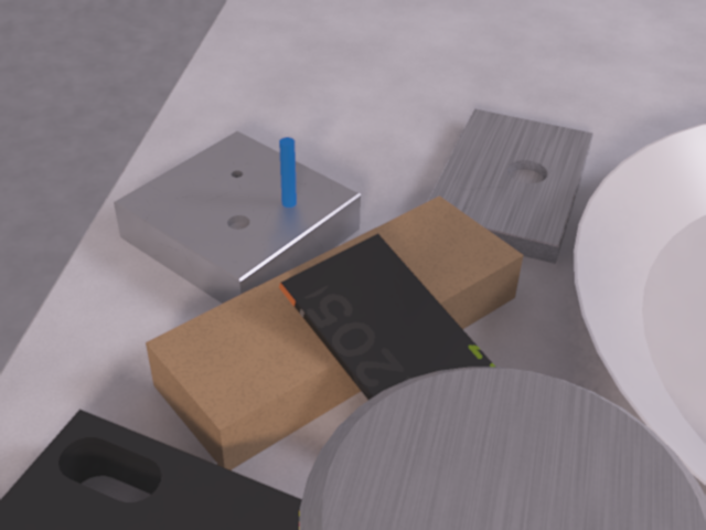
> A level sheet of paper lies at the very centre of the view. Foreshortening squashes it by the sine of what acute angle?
roughly 42°
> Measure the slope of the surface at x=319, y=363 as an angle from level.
roughly 0°
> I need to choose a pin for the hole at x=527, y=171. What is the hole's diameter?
roughly 0.018 m
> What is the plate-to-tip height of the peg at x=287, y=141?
roughly 0.030 m
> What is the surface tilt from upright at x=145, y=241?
roughly 0°
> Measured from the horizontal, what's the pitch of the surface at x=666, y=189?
roughly 39°
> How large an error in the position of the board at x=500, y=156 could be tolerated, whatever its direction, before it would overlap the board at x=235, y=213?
roughly 0.026 m
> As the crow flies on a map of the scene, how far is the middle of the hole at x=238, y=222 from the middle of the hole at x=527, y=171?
roughly 0.135 m
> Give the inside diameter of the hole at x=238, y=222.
roughly 0.009 m
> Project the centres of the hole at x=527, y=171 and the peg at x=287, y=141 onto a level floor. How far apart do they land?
roughly 0.112 m
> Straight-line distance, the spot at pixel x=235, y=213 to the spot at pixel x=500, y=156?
roughly 0.129 m
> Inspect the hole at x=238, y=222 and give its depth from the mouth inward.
roughly 0.004 m
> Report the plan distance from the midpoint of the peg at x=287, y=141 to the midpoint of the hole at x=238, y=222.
roughly 0.023 m
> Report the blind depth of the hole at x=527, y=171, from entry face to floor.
roughly 0.005 m
